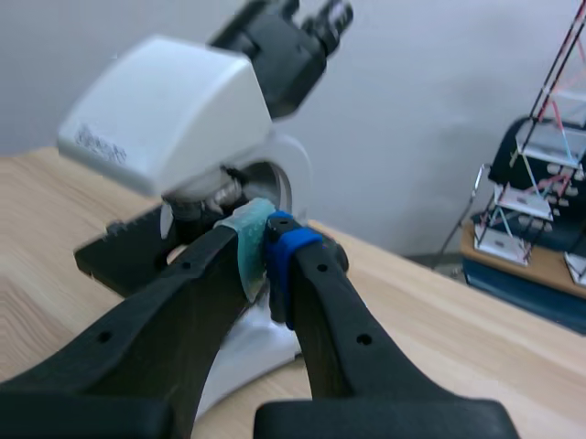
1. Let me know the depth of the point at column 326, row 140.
126.7cm
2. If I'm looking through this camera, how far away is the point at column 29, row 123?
108.2cm
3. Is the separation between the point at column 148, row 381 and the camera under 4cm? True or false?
false
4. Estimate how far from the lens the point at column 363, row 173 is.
137.0cm
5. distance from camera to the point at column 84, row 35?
96.4cm
